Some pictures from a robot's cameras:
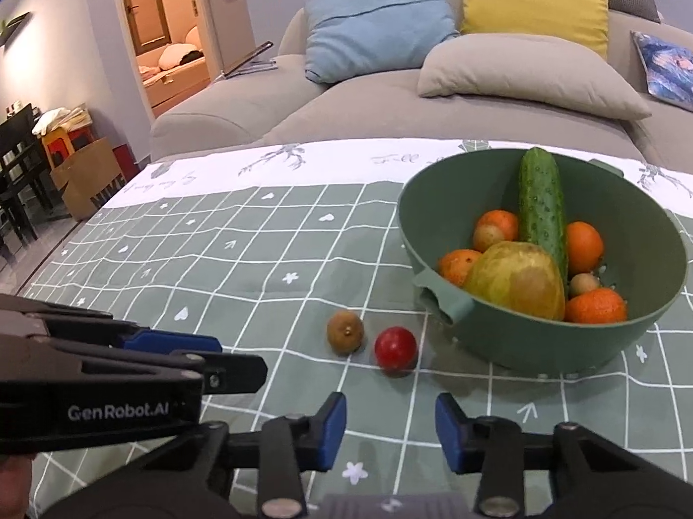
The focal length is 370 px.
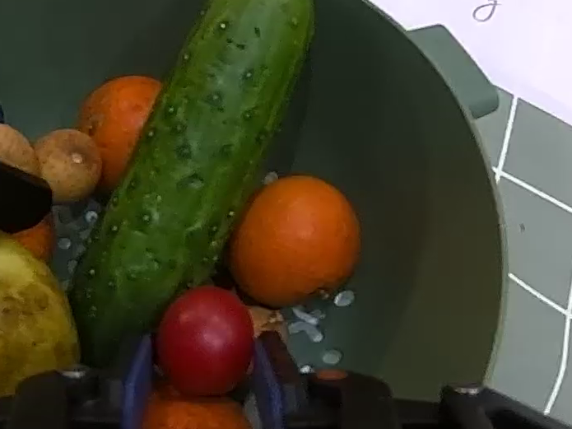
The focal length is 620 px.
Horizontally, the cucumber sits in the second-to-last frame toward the right.
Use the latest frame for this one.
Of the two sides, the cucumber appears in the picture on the left.
